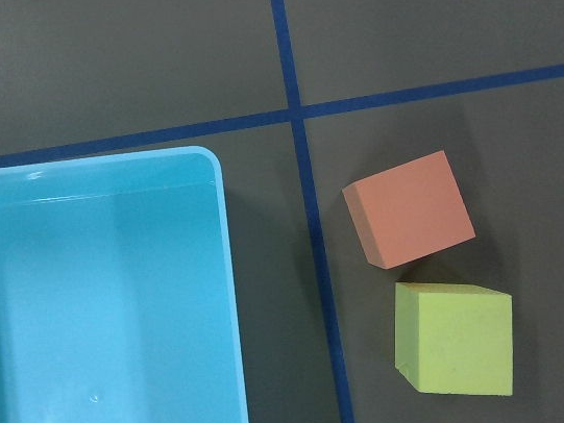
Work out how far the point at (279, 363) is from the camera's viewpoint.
Approx. 0.373 m.
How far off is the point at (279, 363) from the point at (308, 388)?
Approx. 0.029 m.
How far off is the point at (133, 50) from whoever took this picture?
Approx. 0.375 m.
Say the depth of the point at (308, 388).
Approx. 0.373 m.
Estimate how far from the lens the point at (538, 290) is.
Approx. 0.378 m.
